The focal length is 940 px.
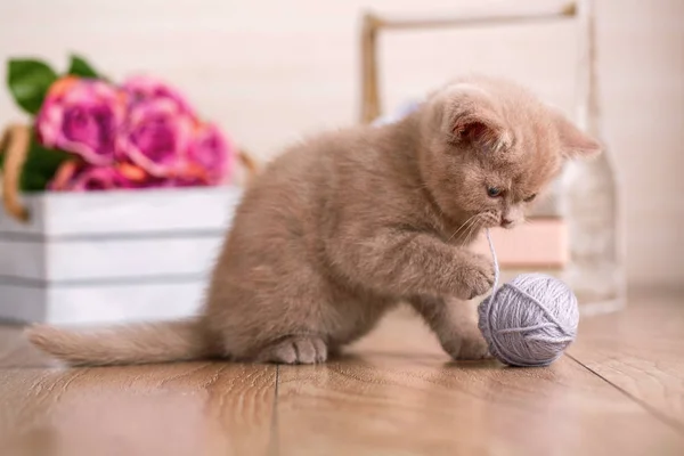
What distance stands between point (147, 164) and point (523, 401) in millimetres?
1298

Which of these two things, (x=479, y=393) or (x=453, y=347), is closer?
(x=479, y=393)

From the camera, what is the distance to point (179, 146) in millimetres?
2150

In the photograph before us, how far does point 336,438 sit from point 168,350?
643 millimetres

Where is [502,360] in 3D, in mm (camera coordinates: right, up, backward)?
(226, -187, -1329)

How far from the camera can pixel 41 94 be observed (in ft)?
7.36

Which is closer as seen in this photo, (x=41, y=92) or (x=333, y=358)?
(x=333, y=358)

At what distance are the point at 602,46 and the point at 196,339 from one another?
1.76 metres

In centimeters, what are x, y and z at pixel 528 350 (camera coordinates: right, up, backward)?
(26, -17, -129)

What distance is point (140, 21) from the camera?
2.77 m

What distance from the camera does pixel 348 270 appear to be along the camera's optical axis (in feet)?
4.47

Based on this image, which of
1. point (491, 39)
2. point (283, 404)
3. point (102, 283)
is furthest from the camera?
point (491, 39)

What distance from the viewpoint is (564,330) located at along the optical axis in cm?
128

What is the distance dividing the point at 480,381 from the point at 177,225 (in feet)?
3.66

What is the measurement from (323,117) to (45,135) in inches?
37.5

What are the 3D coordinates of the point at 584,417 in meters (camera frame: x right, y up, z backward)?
(0.25, -0.19, -0.96)

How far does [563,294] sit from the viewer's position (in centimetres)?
131

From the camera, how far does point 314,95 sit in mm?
2809

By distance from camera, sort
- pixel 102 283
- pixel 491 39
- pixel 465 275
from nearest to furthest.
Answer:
pixel 465 275, pixel 102 283, pixel 491 39

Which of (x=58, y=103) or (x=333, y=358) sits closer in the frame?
(x=333, y=358)

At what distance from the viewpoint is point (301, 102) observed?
9.21ft

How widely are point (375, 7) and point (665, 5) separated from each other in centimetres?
85

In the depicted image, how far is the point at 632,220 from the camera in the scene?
9.23ft
